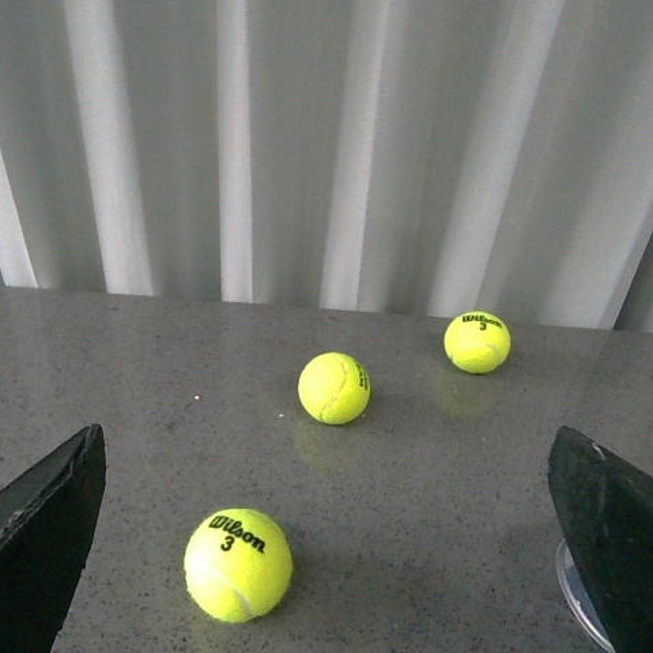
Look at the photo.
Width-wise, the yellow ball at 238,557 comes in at 7 centimetres.
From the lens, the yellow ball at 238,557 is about 32 centimetres away.
